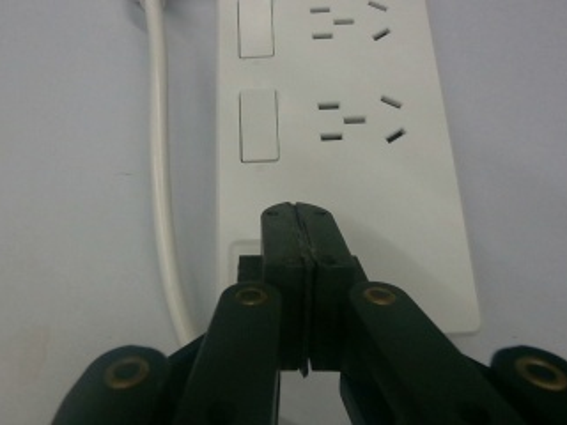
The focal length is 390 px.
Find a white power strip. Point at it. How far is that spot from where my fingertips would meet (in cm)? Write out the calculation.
Where the fingertips would meet: pixel (290, 234), depth ≈ 11.2 cm
White power strip: pixel (333, 142), depth ≈ 13.9 cm
Forward = object depth - fingertip depth = 13.9 - 11.2 = 2.7 cm
Right of the fingertips ≈ 1.8 cm
Down from the fingertips ≈ -3.2 cm
Straight-line distance = √(forward² + right² + down²) = √(2.7² + 1.8² + (-3.2)²) = 4.6 cm
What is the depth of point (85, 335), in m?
0.15
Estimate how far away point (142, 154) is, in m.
0.17
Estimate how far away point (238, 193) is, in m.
0.14
